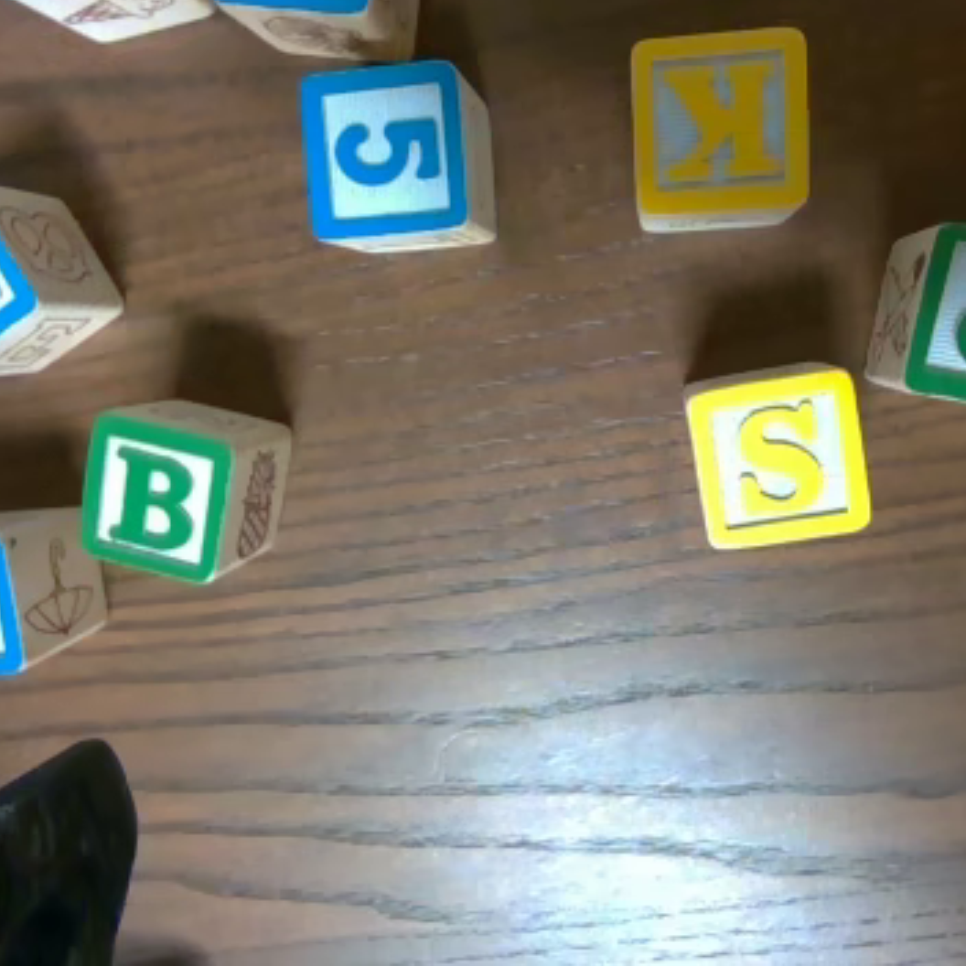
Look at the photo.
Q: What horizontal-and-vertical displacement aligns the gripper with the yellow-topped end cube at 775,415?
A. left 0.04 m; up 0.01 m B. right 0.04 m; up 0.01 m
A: B
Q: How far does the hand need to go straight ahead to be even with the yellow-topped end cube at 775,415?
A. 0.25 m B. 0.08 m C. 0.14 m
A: B
